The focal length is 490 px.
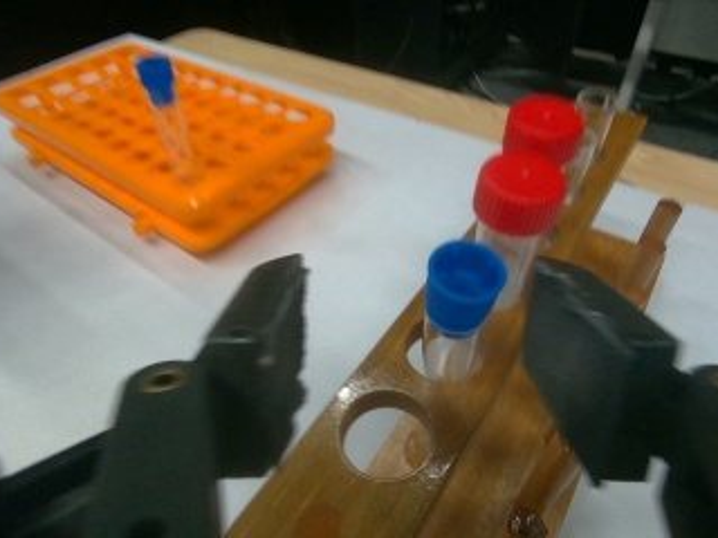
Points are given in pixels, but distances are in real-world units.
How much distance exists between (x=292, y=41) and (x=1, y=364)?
5.129 ft

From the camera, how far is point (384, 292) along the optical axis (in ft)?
0.875

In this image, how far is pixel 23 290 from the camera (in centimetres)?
28.2

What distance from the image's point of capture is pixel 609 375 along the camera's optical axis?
0.067 metres

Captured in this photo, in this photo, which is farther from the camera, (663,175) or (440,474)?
(663,175)

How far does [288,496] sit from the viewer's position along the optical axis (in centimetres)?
11.0

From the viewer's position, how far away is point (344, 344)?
244 mm

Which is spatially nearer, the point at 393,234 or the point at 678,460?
the point at 678,460

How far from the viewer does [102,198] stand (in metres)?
0.344

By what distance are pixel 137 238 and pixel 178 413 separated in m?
0.277

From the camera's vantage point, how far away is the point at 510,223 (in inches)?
4.46

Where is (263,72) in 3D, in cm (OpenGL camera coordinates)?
(-10.2, 21.2, -52.6)

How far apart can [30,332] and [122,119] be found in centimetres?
15.0

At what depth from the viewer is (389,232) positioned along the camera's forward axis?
303mm

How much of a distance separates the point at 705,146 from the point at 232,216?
165.4 centimetres

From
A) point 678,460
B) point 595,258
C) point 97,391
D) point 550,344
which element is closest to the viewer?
point 678,460

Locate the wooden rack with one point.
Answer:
[476,449]

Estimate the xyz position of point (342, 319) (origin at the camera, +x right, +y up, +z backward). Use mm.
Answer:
(-9, -26, -255)
